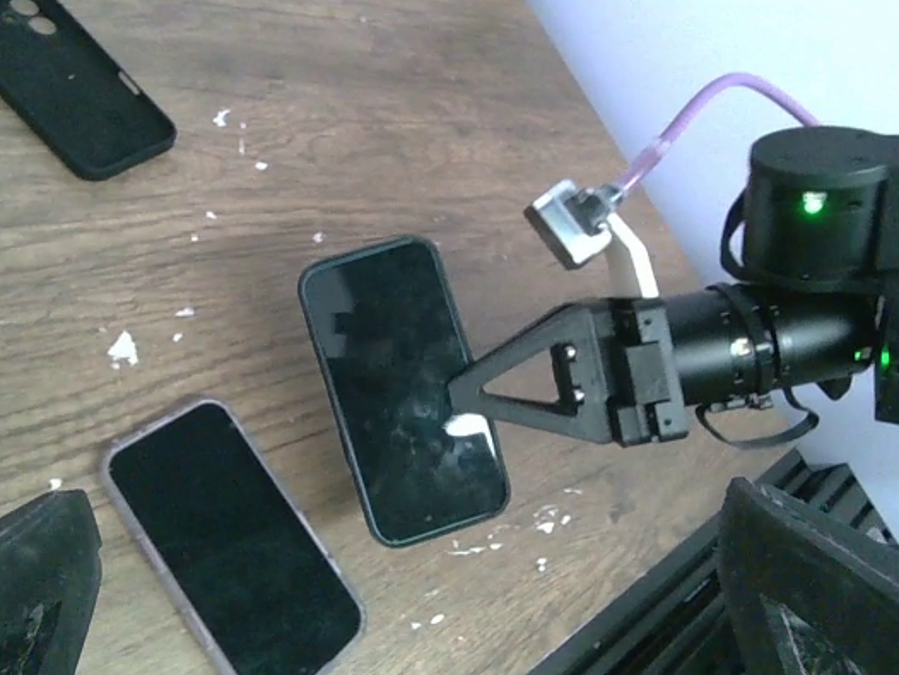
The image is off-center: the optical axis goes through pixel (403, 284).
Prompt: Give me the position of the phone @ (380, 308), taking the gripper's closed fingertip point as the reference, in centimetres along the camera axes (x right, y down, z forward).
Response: -1.2, -2.2, 25.0

